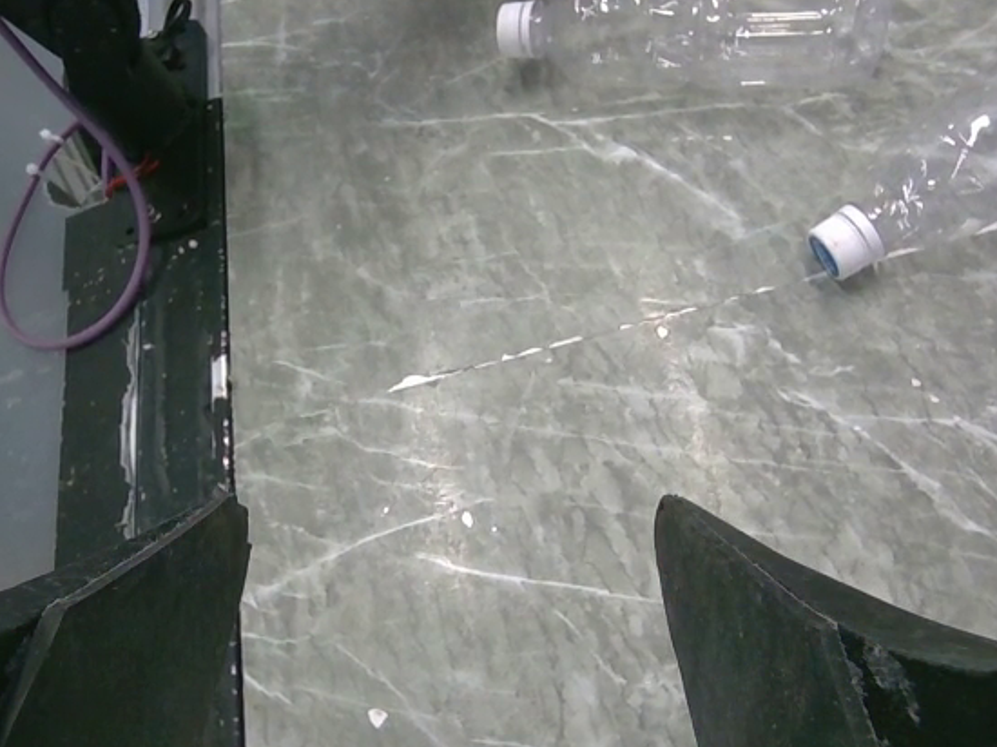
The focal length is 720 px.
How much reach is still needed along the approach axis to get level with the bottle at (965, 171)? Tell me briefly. Roughly 244 millimetres.
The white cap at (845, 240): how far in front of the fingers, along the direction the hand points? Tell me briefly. 206 millimetres or so.
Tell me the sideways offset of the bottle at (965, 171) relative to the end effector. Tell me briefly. Maybe 249 millimetres to the right.
